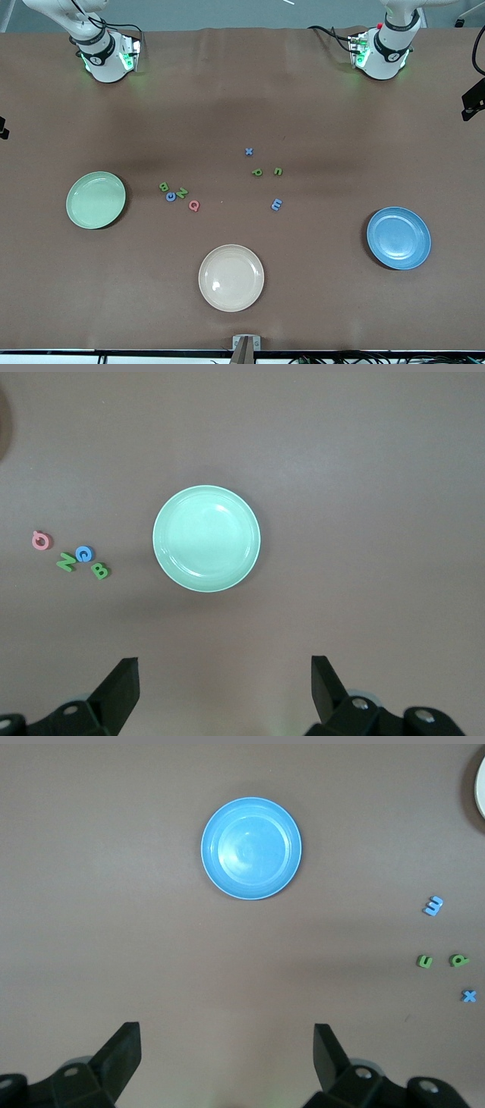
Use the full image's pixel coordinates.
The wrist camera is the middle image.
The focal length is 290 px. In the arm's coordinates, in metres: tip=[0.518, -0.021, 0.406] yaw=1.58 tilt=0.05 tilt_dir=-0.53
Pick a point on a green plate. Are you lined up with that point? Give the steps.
Green plate: at (205, 540)
Where the gripper would land: (241, 552)
Gap right in the picture: about -0.069 m
Gap up in the picture: about 0.026 m
Picture right, in the arm's axes = (cos(yaw), sin(yaw)) = (cos(1.58), sin(1.58)) = (-0.009, 1.000)
Picture up, in the arm's axes = (-sin(yaw), cos(yaw)) = (-1.000, -0.009)
Move = gap right * picture right + gap up * picture up = -0.069 * (-0.009, 1.000) + 0.026 * (-1.000, -0.009) = (-0.025, -0.069) m
Target = tip + move = (0.518, -0.021) + (-0.025, -0.069) = (0.493, -0.090) m
Distance to move = sqrt((-0.025)^2 + (-0.069)^2) = 0.073 m
Lined up (within 0.02 m)? 0.073 >= 0.02, so no
